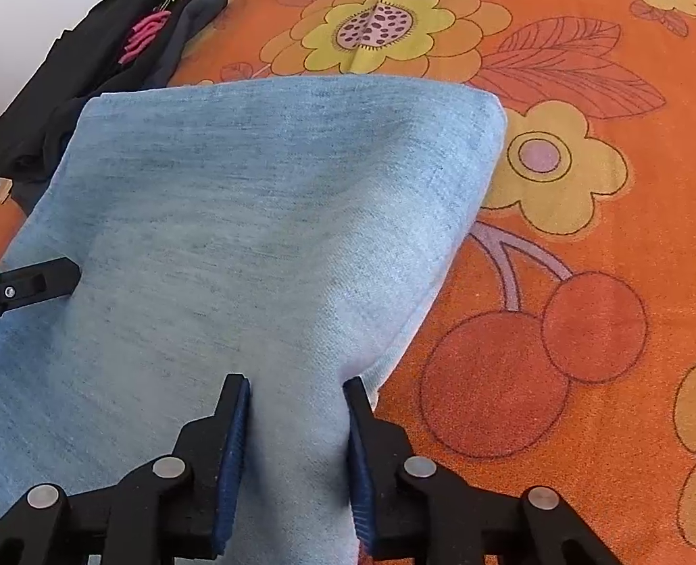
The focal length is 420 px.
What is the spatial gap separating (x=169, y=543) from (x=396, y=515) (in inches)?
1.63

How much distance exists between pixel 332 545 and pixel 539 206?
0.129 meters

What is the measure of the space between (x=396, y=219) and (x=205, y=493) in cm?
8.4

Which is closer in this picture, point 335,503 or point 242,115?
point 335,503

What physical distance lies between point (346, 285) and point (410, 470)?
0.052 meters

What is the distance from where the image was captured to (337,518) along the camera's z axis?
0.089 m

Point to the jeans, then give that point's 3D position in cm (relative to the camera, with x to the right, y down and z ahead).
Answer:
(251,235), at (-3.3, -1.6, 14.0)

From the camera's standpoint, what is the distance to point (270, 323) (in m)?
0.118

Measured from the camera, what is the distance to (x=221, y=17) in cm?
34.7

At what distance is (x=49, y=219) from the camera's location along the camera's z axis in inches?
7.42

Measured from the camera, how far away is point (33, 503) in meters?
0.052

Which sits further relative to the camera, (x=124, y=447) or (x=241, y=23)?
(x=241, y=23)

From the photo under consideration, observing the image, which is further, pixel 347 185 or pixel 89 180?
pixel 89 180

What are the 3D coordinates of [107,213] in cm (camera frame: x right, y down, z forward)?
(-11.4, -3.4, 17.4)

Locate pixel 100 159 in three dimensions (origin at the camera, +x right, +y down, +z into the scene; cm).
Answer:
(-12.7, -6.5, 18.3)

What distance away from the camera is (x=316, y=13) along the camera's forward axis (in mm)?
271

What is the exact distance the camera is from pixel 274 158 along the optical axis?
0.482 ft

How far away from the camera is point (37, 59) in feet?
1.778
